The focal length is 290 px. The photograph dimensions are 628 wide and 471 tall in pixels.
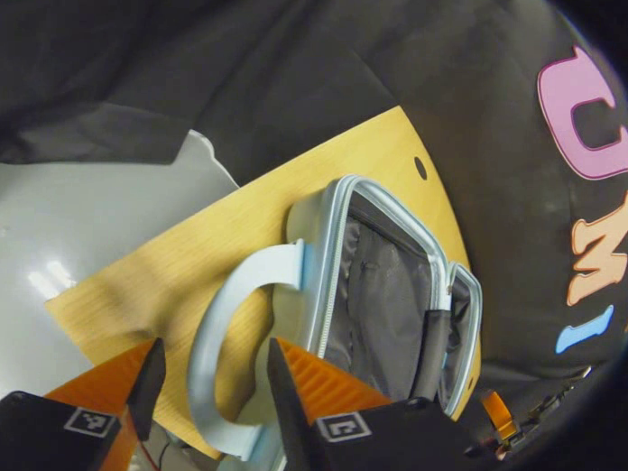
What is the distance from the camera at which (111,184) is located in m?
0.760

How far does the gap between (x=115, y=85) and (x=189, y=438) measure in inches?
28.72

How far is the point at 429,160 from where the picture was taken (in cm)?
74.7

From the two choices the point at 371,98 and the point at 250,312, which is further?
the point at 371,98

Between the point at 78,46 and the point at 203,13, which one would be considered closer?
the point at 78,46

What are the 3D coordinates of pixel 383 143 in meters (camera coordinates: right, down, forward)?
(0.138, -0.187, 0.507)

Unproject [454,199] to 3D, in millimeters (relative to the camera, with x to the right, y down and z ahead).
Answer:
(421, -110, 774)

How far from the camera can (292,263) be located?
0.200 m

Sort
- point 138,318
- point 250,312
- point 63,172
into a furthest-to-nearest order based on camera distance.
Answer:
point 63,172 → point 250,312 → point 138,318

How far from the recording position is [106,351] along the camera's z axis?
127mm

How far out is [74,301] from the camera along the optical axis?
119 mm

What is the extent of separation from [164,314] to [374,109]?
761 millimetres

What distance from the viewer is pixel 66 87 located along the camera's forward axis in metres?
0.347

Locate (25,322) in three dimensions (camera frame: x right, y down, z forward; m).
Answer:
(-0.762, 0.299, 0.462)

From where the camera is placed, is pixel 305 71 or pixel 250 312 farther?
pixel 305 71

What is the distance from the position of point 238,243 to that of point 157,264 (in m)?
0.069

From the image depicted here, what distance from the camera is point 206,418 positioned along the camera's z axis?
0.125m

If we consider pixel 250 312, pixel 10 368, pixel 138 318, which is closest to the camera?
pixel 138 318

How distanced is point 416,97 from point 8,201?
1.196 metres

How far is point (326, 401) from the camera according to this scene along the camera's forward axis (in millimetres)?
92

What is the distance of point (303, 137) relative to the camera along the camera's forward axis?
0.875 metres

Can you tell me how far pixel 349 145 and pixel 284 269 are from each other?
0.910ft

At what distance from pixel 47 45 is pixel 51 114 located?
243 mm
